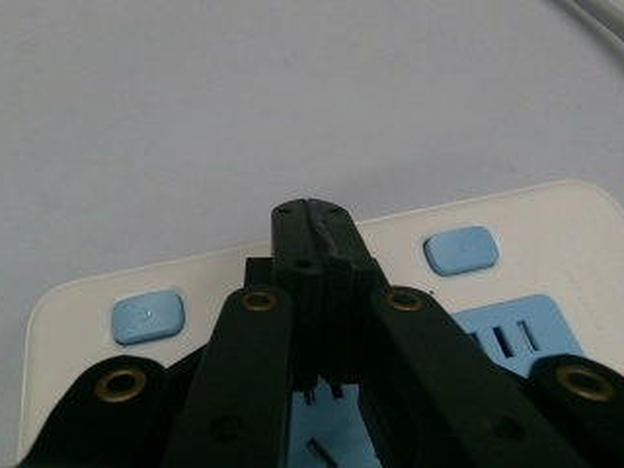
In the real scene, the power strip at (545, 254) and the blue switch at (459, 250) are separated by 0.023m, point to point.
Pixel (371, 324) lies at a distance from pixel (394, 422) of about 0.016m.
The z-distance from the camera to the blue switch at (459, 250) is 0.115m.
